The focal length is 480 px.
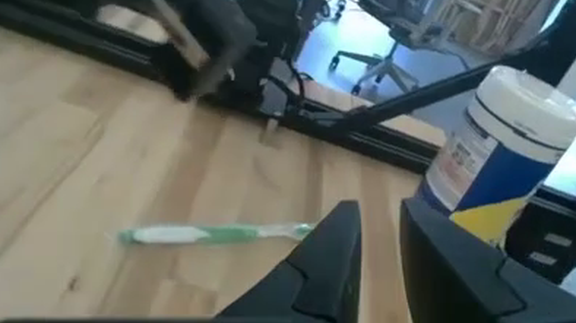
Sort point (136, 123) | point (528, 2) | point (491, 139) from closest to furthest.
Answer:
1. point (491, 139)
2. point (136, 123)
3. point (528, 2)

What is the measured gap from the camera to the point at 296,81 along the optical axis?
676mm

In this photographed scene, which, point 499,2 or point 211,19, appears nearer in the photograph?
point 211,19

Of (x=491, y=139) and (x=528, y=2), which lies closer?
(x=491, y=139)

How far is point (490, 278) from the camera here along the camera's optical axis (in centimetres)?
6.6

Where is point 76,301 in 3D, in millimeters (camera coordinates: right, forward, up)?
(-145, 355, -97)

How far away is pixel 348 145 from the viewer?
2.153 feet

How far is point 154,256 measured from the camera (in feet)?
1.333

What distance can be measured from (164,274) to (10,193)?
14.1cm

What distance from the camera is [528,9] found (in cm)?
452.2

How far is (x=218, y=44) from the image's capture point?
20.2 centimetres

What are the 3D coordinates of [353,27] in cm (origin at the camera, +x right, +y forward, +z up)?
(51.7, 364.8, 106.3)

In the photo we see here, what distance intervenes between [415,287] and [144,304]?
31.8 cm

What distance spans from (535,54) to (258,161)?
0.371 metres

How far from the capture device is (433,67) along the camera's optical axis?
3.541 m

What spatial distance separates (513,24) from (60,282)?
516.6 centimetres

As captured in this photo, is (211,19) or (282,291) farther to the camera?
(211,19)

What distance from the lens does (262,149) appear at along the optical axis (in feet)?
1.920

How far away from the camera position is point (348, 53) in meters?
3.398

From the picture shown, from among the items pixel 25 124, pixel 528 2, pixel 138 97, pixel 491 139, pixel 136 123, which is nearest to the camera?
pixel 491 139

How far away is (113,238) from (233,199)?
4.92 inches

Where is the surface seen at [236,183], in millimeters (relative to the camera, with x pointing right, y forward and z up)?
(-53, 518, -22)

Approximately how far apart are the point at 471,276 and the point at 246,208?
431mm
